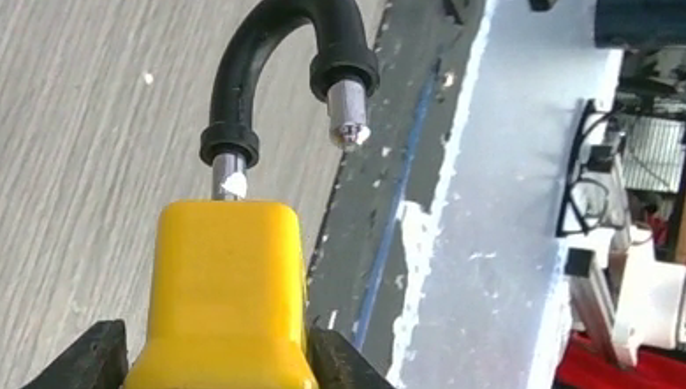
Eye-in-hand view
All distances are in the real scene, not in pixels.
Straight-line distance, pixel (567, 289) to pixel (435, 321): 38.9 cm.
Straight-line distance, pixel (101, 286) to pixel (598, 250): 73.6 cm.
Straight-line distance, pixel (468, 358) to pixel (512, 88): 19.0 cm.
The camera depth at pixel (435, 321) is 47.0 cm.
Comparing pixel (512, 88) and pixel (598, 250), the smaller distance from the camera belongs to pixel (512, 88).
